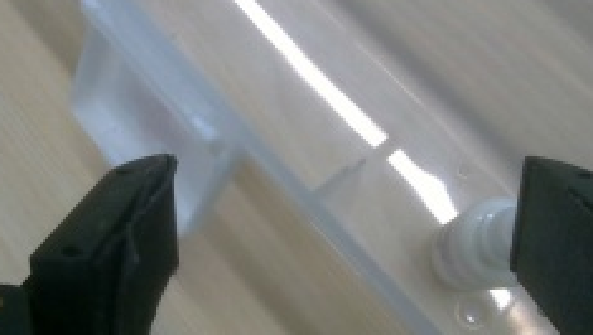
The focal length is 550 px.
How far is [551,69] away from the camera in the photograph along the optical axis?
0.25 meters

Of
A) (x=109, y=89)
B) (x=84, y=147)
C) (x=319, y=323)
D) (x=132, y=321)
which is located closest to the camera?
(x=132, y=321)

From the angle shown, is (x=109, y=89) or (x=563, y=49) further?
(x=563, y=49)

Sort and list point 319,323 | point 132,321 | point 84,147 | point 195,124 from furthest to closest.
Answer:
point 84,147, point 319,323, point 195,124, point 132,321

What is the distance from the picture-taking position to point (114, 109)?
196 millimetres

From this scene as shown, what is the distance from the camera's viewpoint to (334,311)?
23.0 centimetres

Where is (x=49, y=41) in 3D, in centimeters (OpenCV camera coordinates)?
(-12.1, -6.2, 26.7)

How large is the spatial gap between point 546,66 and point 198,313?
0.633 ft

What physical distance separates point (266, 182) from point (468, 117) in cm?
9.6

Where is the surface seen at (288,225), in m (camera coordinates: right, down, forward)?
(-0.003, 0.025, 0.240)

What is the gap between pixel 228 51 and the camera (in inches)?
10.26

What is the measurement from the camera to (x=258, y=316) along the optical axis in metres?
0.23

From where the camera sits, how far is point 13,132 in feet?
0.84

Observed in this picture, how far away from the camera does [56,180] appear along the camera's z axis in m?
0.25

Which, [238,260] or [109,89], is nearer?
[109,89]

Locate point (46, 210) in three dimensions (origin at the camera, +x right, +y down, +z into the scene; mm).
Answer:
(-112, 19, 245)

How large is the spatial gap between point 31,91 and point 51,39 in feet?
0.09

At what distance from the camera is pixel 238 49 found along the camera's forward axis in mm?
261

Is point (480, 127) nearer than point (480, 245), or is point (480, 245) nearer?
point (480, 245)

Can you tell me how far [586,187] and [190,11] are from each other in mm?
220

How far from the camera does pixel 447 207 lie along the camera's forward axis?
24.0cm

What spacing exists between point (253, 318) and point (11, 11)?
0.635 ft

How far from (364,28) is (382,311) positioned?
0.428 ft
